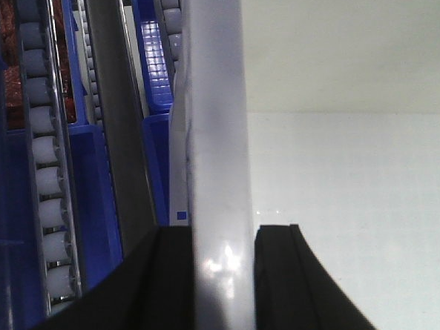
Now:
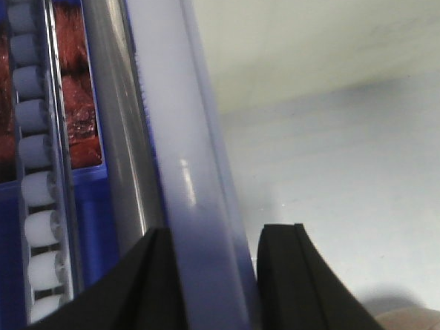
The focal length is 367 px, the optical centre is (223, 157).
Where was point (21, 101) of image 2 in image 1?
[25, 51]
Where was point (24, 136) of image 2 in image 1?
[28, 78]
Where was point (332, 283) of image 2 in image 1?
on the gripper
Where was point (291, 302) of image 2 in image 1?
on the gripper
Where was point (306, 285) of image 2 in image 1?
on the gripper
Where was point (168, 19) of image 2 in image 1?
out of view
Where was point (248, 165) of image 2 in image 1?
hidden
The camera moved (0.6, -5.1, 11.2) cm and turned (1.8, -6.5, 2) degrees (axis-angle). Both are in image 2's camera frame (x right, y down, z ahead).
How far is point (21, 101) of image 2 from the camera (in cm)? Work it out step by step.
Same point in image 1: (25, 51)
Lens distortion: small
Without the rotation = (25, 51) rotated by (-1.8, 6.5, -2) degrees = (74, 74)
Disparity in x = 74 - 21 = 53 px
Pixels from centre = 74 - 223 = -149 px
Depth = (focal length * move right - pixels from centre * move ahead) / disparity = (367 * 0.6 - (-149) * 11.2) / 53 = (220.2 - (-1668.8)) / 53 = 1889 / 53 = 35.6 cm
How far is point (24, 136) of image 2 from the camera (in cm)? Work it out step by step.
Same point in image 1: (28, 78)
Lens distortion: small
Without the rotation = (28, 78) rotated by (-1.8, 6.5, -2) degrees = (77, 99)
Disparity in x = 77 - 24 = 53 px
Pixels from centre = 77 - 223 = -146 px
Depth = (focal length * move right - pixels from centre * move ahead) / disparity = (367 * 0.6 - (-146) * 11.2) / 53 = (220.2 - (-1635.2)) / 53 = 1855.4 / 53 = 35.0 cm
